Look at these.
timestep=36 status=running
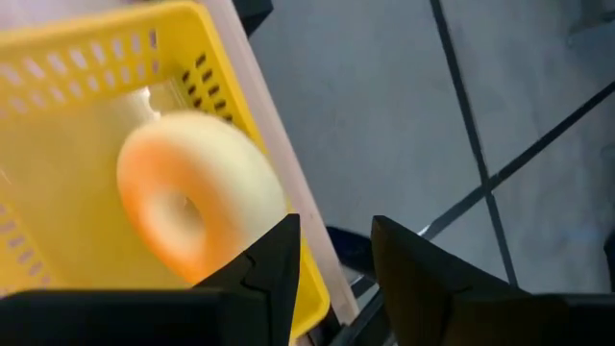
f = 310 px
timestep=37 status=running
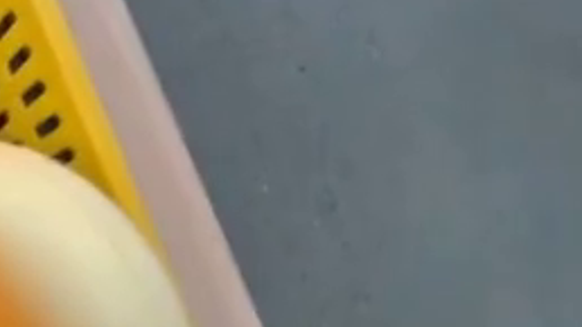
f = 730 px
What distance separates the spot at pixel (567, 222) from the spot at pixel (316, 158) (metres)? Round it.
0.5m
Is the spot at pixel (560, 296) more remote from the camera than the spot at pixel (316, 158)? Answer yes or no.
Yes
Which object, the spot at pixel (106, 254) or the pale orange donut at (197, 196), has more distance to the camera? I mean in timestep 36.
The spot at pixel (106, 254)
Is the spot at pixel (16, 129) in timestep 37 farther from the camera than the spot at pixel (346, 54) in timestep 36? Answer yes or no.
No
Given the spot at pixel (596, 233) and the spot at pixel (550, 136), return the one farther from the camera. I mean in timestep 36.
The spot at pixel (596, 233)
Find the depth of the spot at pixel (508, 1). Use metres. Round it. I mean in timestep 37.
1.4m
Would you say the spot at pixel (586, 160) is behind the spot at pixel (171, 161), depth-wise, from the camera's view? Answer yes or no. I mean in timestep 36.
Yes
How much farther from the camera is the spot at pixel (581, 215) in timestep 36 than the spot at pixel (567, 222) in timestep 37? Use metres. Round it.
0.7m
